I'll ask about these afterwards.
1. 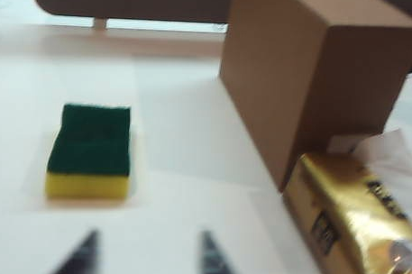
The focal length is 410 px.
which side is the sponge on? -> left
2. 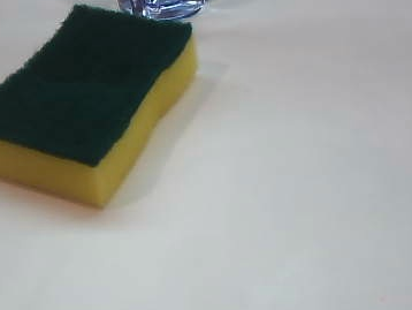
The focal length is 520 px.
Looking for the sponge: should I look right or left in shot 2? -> left
